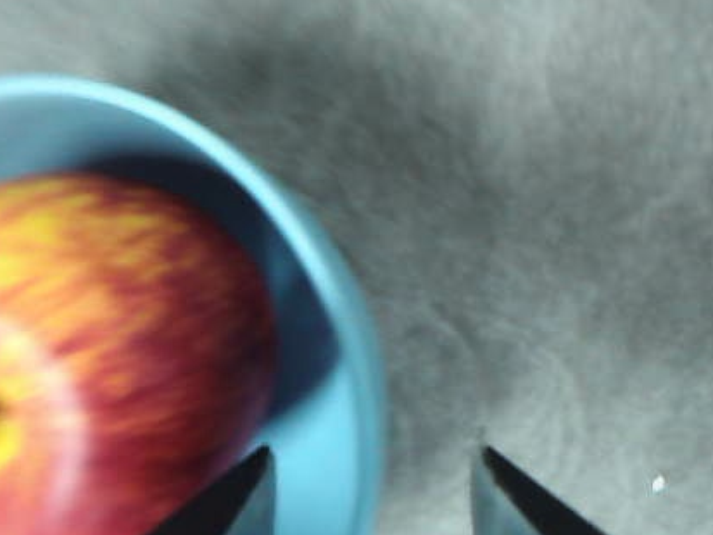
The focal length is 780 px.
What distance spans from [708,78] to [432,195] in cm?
5.8

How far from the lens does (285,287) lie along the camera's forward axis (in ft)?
0.57

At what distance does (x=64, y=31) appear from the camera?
0.20 meters

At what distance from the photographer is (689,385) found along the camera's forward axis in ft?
0.51

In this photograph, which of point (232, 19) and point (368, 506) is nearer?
point (368, 506)

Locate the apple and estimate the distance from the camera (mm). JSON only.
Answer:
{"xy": [38, 370], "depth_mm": 121}

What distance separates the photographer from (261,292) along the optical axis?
0.15m

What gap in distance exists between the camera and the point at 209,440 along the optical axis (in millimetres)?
134

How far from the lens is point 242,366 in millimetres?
140

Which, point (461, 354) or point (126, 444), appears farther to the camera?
point (461, 354)

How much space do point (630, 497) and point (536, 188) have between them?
0.07 m

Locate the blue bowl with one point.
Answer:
[340, 406]

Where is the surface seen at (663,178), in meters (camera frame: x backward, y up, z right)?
(-0.154, 0.018, 0.061)

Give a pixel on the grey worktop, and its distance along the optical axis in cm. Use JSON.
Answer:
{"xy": [643, 214], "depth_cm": 15.6}

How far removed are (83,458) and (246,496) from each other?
0.03 m

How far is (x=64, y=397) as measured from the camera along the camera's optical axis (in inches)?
4.76

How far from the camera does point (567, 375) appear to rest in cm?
16.3

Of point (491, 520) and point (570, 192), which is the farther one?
point (570, 192)

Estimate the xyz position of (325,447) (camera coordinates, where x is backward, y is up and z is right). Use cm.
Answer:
(-17.3, -4.1, -0.7)
